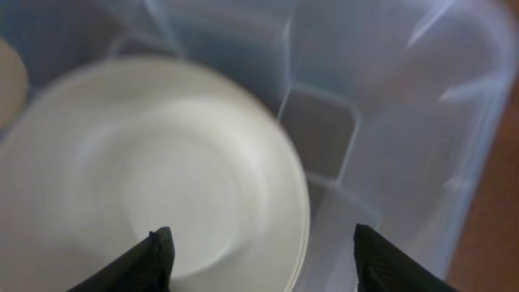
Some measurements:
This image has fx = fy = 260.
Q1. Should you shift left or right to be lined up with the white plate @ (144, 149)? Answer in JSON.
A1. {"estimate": "left"}

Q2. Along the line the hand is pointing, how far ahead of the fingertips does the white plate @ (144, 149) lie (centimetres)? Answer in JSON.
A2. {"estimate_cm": 12.2}

